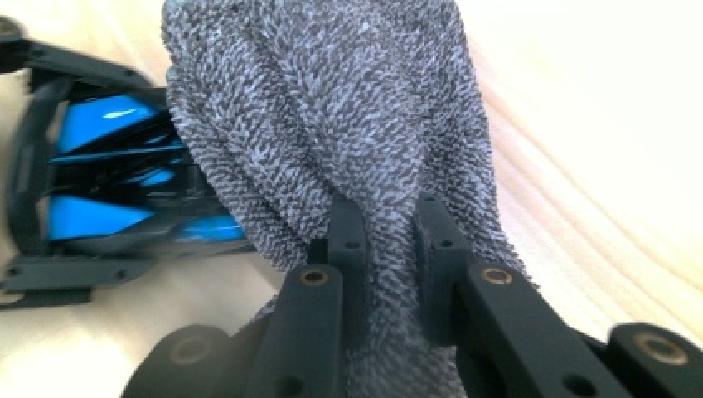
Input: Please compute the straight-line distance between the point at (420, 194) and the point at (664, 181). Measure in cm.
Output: 13.3 cm
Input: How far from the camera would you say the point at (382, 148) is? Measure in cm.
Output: 9.1 cm
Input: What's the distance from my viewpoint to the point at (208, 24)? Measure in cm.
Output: 9.3 cm
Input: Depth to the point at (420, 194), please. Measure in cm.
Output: 9.5 cm
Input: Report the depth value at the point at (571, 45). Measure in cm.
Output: 17.4 cm
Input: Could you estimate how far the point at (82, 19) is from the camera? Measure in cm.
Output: 17.4 cm
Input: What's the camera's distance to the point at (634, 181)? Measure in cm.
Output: 15.6 cm
